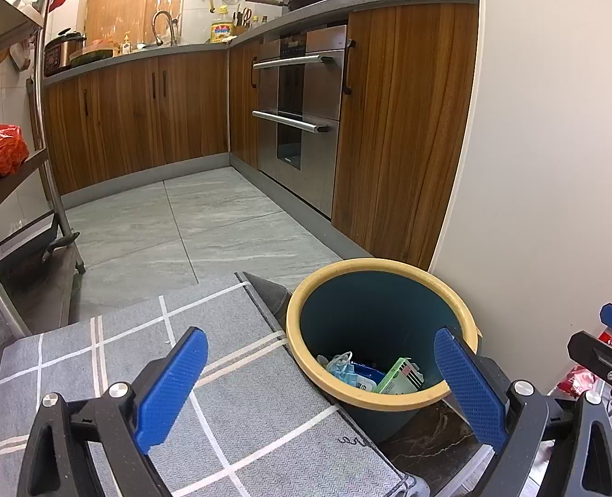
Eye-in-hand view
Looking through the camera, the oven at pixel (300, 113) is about 873 millimeters away.
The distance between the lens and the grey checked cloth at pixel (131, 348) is 323 millimeters.
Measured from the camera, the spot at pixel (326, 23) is 648 millimeters away.
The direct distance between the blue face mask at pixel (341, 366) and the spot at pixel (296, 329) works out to 137 millimeters.
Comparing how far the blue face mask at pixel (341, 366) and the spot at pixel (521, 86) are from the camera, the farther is the blue face mask at pixel (341, 366).
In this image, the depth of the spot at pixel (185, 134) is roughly 1442 millimeters.
